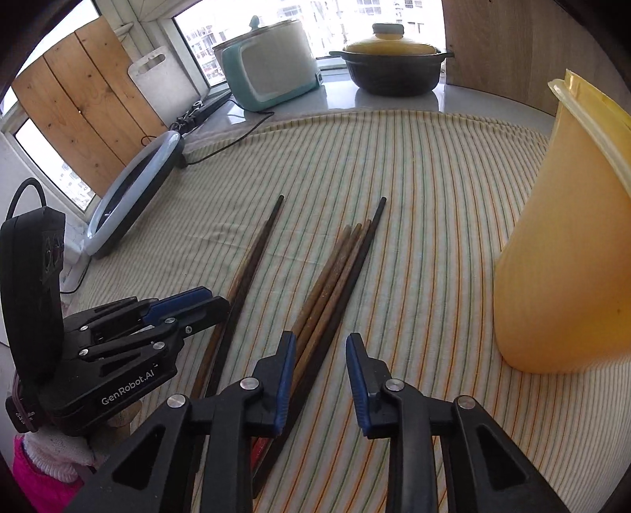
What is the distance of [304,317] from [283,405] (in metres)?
0.086

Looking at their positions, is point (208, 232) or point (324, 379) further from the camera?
point (208, 232)

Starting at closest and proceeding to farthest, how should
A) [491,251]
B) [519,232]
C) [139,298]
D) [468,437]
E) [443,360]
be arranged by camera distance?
[468,437] → [519,232] → [443,360] → [491,251] → [139,298]

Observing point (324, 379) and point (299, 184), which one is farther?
point (299, 184)

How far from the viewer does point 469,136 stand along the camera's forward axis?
20.5cm

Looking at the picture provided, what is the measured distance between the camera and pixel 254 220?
0.211 metres

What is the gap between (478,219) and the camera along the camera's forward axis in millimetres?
159

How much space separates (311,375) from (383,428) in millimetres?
78

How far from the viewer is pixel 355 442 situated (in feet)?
0.377

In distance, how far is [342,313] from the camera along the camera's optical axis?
0.500 feet

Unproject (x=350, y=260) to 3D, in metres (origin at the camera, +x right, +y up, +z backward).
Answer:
(0.024, 0.009, -0.168)

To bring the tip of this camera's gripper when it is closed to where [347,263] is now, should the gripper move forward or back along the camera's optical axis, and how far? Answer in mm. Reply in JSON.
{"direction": "forward", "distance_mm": 38}

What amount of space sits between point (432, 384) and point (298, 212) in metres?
0.166

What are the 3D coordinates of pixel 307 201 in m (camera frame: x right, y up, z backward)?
(-0.008, 0.063, -0.206)

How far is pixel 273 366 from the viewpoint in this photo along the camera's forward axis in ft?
0.292

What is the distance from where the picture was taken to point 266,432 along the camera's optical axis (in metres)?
0.063

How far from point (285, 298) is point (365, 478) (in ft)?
0.431

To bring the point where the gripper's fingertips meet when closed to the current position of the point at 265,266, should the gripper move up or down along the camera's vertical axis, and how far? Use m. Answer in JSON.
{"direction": "up", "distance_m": 0.042}

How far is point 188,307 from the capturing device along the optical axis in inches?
5.57

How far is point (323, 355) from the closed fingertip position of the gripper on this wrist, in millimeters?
20

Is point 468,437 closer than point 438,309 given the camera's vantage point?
Yes

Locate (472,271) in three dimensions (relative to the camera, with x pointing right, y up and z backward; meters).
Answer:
(0.109, 0.001, -0.144)

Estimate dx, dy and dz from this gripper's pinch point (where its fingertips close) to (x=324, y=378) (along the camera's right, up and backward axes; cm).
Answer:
(0.4, -2.7, -0.8)

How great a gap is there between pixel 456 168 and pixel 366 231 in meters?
0.118

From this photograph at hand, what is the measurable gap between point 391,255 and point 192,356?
168 mm

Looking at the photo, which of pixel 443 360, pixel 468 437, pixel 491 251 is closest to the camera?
pixel 468 437

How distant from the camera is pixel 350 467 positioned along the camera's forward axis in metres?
0.108
